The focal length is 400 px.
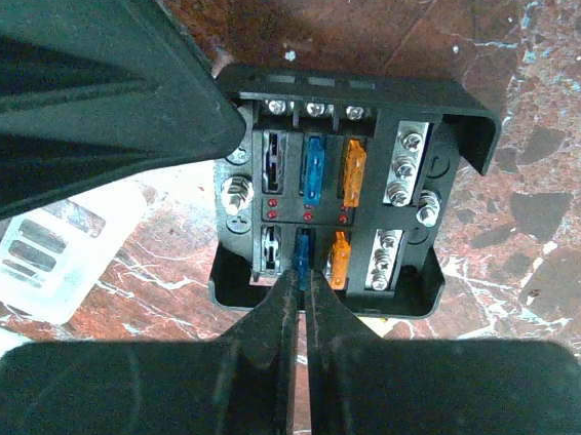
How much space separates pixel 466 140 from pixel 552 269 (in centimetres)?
9.6

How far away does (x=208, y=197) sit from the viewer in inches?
6.53

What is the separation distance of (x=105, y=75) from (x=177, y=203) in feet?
0.30

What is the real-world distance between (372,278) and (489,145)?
0.06 m

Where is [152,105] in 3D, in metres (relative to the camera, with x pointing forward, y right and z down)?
(0.091, -0.031, -0.025)

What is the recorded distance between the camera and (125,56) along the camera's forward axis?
0.08m

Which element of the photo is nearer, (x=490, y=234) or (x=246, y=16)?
(x=246, y=16)

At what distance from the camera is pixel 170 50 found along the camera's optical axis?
8.3 centimetres

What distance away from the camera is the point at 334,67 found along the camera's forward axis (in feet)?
0.44

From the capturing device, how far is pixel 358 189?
0.12 metres

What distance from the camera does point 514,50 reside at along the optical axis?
0.13m

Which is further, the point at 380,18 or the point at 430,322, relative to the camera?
the point at 430,322

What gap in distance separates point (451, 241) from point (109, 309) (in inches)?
6.65

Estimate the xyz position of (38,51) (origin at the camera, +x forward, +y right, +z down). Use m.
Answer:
(0.071, -0.043, -0.029)

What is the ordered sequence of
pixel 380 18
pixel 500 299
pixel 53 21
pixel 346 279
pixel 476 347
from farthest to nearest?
pixel 500 299 > pixel 346 279 > pixel 380 18 > pixel 53 21 > pixel 476 347

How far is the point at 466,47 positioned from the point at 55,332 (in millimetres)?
234

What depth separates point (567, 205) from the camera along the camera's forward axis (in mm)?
161

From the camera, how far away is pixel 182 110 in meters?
0.10

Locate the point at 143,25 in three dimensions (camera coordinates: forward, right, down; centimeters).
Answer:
(7.6, -2.7, -3.6)

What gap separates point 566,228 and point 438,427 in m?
0.18

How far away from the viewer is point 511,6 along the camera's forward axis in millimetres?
123

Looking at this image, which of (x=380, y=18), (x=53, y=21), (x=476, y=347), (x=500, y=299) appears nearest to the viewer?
(x=476, y=347)
